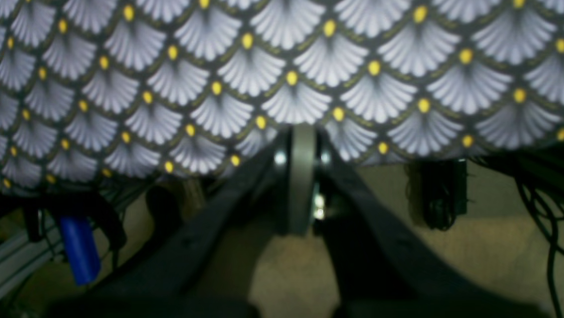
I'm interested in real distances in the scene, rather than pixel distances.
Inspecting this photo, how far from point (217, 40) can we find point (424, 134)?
109mm

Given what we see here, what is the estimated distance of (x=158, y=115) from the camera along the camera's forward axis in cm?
14.5

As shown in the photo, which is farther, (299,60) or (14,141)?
(14,141)

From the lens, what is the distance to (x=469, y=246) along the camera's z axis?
956 millimetres

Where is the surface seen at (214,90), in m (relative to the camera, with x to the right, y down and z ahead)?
(-0.033, -0.034, 0.137)

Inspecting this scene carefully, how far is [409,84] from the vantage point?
0.395 ft

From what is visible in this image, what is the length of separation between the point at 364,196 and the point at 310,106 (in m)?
0.065

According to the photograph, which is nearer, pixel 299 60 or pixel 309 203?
pixel 309 203

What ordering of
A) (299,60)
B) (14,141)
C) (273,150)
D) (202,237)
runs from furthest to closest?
1. (14,141)
2. (299,60)
3. (273,150)
4. (202,237)

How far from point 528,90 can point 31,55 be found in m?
0.244

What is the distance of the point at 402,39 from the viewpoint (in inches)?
4.56

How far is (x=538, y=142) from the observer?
11.7 centimetres

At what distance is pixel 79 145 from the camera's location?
157 mm

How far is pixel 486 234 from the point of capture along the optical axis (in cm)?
93.6

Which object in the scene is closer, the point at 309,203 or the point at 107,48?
the point at 309,203

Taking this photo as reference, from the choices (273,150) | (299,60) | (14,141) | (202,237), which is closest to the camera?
(202,237)

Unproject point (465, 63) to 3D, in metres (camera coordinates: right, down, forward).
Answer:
(0.081, -0.042, 0.114)

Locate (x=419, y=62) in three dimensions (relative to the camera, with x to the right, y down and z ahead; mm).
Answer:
(61, -43, 117)

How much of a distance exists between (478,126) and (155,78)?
15.8 cm

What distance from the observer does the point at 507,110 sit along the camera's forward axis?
11.5cm

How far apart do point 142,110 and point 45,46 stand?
5.9 centimetres

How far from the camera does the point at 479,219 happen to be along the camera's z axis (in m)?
0.926

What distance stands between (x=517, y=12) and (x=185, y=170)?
0.171m
